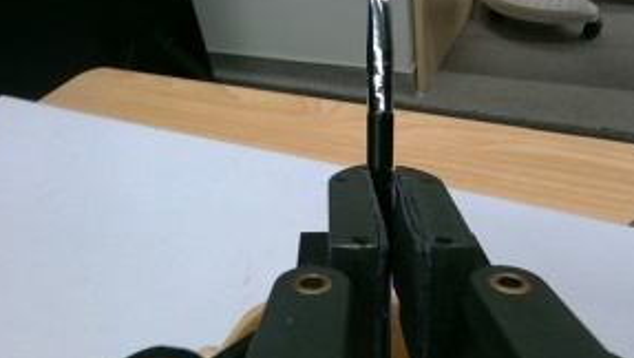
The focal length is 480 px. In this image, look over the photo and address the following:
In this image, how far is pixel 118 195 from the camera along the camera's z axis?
32.1 cm

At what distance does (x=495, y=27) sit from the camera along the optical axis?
5.786 feet

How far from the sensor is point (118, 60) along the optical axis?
4.895ft

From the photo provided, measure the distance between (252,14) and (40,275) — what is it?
1402 millimetres

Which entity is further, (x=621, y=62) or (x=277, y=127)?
(x=621, y=62)

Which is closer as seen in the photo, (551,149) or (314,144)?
(551,149)

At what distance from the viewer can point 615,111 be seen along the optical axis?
4.230 ft

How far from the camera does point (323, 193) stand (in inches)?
11.41

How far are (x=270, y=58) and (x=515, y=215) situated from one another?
1.48 meters

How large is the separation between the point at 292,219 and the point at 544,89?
1372mm

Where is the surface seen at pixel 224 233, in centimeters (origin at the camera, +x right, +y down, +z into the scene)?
(-5.3, 3.1, 27.8)

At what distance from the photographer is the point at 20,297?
0.27 metres

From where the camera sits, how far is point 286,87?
5.226 feet

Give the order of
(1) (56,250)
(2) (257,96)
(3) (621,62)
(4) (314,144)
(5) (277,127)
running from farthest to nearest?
(3) (621,62) > (2) (257,96) > (5) (277,127) > (4) (314,144) > (1) (56,250)

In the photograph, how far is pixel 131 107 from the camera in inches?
17.66

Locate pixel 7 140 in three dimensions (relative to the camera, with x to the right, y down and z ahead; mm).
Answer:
(-252, -32, 401)

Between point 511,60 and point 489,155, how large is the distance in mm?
1413

